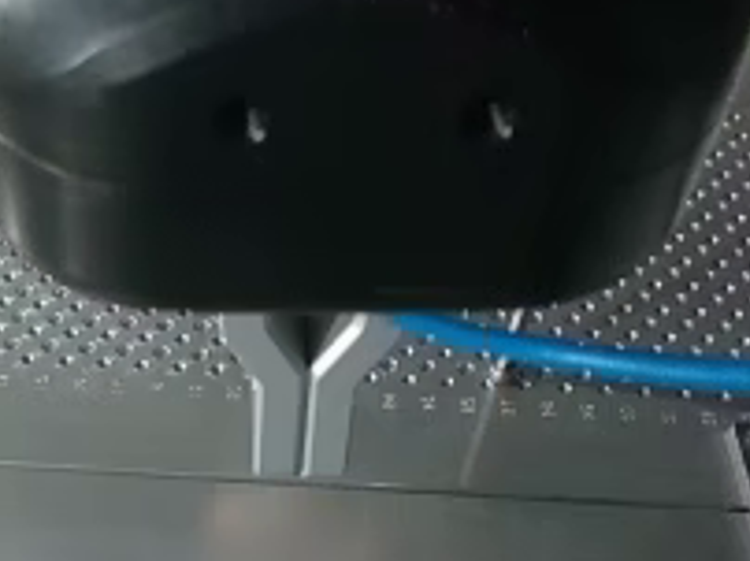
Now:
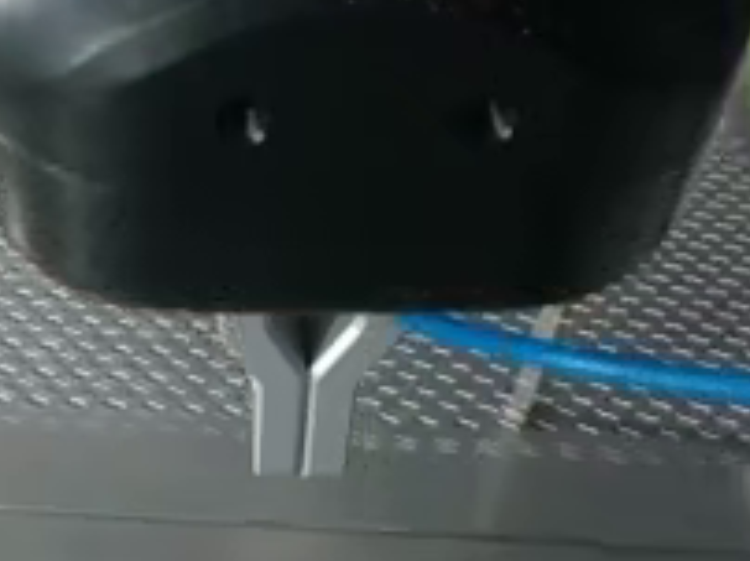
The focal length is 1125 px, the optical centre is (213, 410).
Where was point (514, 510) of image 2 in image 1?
[490, 467]
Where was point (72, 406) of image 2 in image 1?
[64, 365]
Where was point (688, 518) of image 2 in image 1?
[661, 474]
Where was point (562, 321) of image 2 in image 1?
hidden
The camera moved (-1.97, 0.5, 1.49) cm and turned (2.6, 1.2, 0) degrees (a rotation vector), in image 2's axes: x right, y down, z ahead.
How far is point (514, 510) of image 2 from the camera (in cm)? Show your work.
In image 1: (490, 467)
Lens distortion: small
Without the rotation = (490, 467) rotated by (-2.6, -1.2, 0) degrees = (466, 518)
Parallax in x = 466 - 514 = -48 px
Pixels from centre = 466 - 213 = 253 px
Depth = (focal length * move right - pixels from centre * move ahead) / parallax = (1125 * (-1.97) - 253 * 1.49) / (-48) = (-2216.25 - 376.97) / (-48) = -2593.22 / (-48) = 54.0 cm
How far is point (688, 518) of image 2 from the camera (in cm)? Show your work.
In image 1: (661, 474)
Lens distortion: small
Without the rotation = (661, 474) rotated by (-2.6, -1.2, 0) degrees = (635, 525)
Parallax in x = 635 - 688 = -53 px
Pixels from centre = 635 - 213 = 422 px
Depth = (focal length * move right - pixels from centre * move ahead) / parallax = (1125 * (-1.97) - 422 * 1.49) / (-53) = (-2216.25 - 628.78) / (-53) = -2845.03 / (-53) = 53.7 cm
